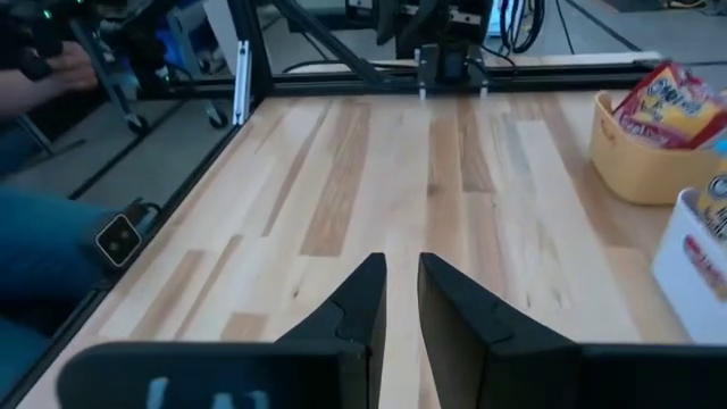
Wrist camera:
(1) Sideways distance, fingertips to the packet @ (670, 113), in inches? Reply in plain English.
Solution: The TCP must translate sideways to align with the packet @ (670, 113), by 11.2 in right.
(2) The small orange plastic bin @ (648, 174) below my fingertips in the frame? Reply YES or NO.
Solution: NO.
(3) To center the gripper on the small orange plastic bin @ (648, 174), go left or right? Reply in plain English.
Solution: The side of the gripper that the small orange plastic bin @ (648, 174) is on is the right.
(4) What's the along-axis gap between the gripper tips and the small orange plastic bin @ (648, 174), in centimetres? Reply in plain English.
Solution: The small orange plastic bin @ (648, 174) lies ahead of the gripper tips, along the gripper axis, by 27.1 cm.
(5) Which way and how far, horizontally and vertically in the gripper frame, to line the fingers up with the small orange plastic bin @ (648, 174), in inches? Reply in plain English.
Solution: The sideways and vertical offset from the gripper's axis to the small orange plastic bin @ (648, 174) is 11.0 in right and 1.8 in down.
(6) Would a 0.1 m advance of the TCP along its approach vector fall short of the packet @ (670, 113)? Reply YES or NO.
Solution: YES.
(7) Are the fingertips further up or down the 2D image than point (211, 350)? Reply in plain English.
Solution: In the 2D image, the fingertips appear further up.
